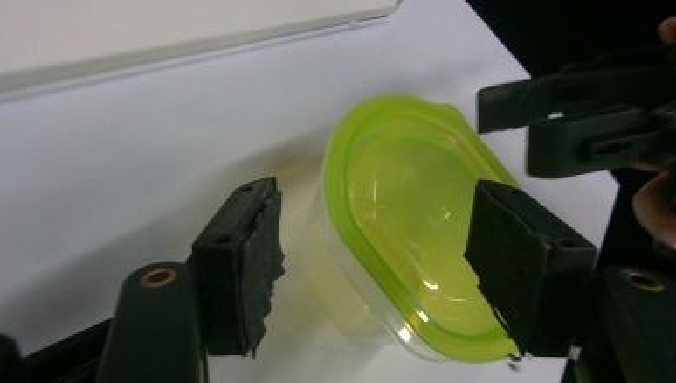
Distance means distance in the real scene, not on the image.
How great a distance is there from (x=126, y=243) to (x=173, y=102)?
71 mm

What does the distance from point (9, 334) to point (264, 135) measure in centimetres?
12.4

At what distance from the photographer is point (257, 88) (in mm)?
207

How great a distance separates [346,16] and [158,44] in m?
0.143

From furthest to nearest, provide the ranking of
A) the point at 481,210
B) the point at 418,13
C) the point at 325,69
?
the point at 418,13, the point at 325,69, the point at 481,210

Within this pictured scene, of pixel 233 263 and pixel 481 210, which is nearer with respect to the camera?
pixel 233 263

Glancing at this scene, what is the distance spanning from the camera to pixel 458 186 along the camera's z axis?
0.156m

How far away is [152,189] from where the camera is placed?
15.1cm

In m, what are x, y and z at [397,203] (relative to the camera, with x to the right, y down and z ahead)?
(0.021, 0.004, 0.135)

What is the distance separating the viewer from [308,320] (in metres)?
0.158

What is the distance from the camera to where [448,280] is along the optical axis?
124mm

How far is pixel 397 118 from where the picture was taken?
0.501ft

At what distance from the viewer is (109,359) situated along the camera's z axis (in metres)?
0.051

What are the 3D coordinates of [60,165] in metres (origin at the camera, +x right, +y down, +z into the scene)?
(-0.101, -0.010, 0.138)

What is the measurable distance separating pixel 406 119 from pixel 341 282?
3.08 inches

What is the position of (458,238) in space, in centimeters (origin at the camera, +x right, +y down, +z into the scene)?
(4.3, 1.7, 13.6)

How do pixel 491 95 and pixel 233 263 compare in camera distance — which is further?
pixel 491 95

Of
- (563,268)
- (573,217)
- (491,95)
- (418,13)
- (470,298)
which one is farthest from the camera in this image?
(418,13)

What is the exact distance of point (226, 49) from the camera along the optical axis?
204mm

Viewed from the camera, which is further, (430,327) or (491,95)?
(491,95)

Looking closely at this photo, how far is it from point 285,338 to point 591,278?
0.112m

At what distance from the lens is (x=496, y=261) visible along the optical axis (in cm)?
8.8

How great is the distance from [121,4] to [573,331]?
0.676ft
